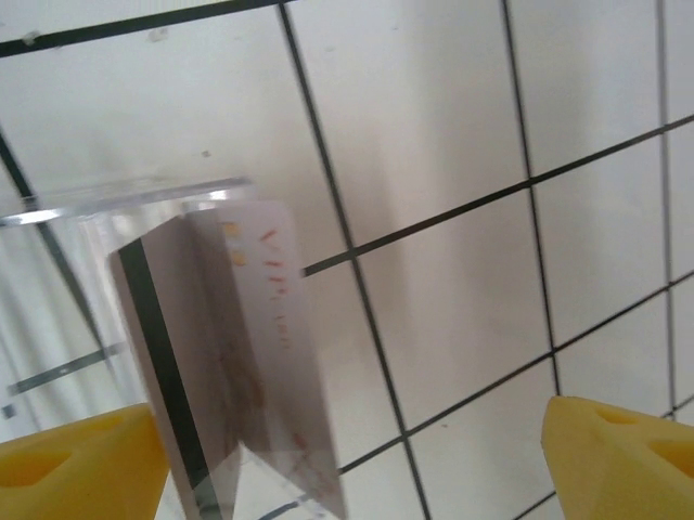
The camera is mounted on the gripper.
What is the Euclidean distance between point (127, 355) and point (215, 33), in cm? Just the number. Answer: 11.9
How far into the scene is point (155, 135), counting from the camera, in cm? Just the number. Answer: 14.6
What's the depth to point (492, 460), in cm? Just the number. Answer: 24.3
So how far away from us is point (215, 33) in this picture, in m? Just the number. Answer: 0.146
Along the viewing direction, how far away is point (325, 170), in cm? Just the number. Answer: 17.1
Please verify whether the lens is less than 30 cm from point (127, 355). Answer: yes
